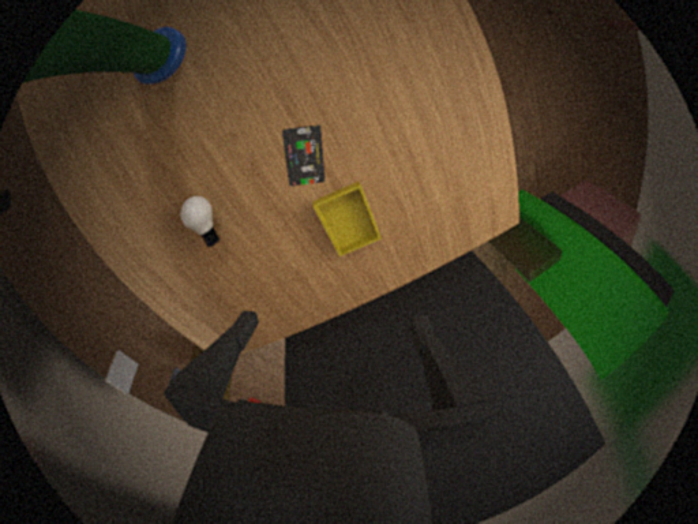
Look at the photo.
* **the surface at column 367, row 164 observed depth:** 32 centimetres.
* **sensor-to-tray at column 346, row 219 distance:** 37 centimetres.
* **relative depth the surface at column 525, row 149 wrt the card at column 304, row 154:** 69 centimetres.
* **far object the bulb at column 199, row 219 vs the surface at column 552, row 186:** The surface at column 552, row 186.
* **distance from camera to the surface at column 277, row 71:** 22 centimetres.
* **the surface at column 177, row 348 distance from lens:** 152 centimetres.
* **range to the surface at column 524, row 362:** 47 centimetres.
